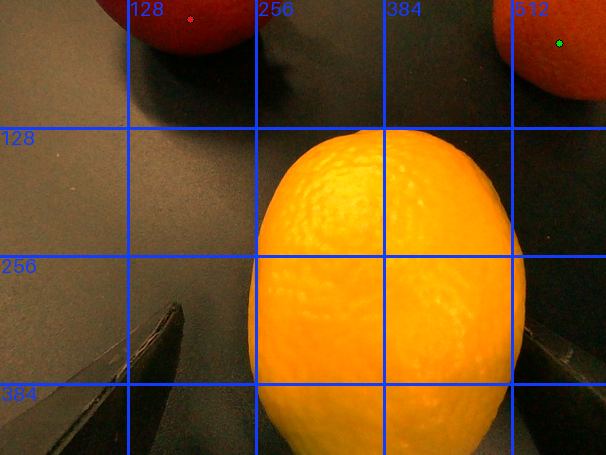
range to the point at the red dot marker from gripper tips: 10 centimetres
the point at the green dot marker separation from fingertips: 14 centimetres
